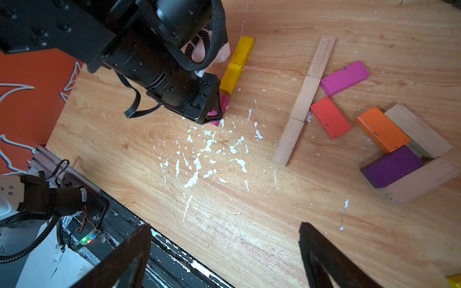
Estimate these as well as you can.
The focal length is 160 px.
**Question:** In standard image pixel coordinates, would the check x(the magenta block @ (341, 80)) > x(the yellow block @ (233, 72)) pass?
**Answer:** Yes

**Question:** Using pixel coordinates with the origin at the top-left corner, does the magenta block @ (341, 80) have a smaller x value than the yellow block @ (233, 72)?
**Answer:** No

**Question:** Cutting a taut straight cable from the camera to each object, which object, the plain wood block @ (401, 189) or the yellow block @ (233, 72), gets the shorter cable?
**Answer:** The plain wood block

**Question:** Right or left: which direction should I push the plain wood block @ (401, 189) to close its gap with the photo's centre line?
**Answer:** Left

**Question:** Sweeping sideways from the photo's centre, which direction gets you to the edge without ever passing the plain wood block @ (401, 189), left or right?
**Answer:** Left

